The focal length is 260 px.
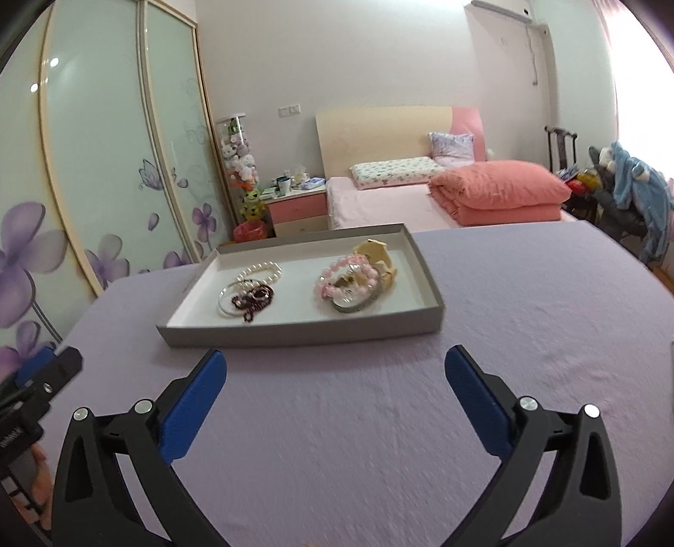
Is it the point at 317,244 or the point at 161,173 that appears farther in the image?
the point at 161,173

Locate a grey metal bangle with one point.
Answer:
(358, 306)

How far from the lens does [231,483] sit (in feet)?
0.455

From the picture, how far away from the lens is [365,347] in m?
0.246

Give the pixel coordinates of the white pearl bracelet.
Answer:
(258, 268)

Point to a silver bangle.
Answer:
(228, 302)

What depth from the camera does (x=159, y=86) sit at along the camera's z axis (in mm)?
1023

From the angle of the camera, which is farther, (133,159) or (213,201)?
(213,201)

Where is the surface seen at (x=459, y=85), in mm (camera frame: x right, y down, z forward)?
(1092, -1673, 1712)

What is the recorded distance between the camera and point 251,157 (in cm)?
187.6

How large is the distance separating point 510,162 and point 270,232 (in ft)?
5.946

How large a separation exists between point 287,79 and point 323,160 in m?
0.789

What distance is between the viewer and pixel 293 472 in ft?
0.486

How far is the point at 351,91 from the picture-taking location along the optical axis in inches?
69.51

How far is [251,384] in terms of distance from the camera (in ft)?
0.731

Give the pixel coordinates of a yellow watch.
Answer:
(377, 255)

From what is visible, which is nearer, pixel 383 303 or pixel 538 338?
pixel 538 338

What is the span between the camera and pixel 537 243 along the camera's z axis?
354mm

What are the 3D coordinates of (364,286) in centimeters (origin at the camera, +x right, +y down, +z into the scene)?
(2.9, 1.4, 28.2)

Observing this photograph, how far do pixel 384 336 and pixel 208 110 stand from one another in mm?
2345

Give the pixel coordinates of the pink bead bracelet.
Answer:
[345, 276]

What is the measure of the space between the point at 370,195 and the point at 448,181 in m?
0.542
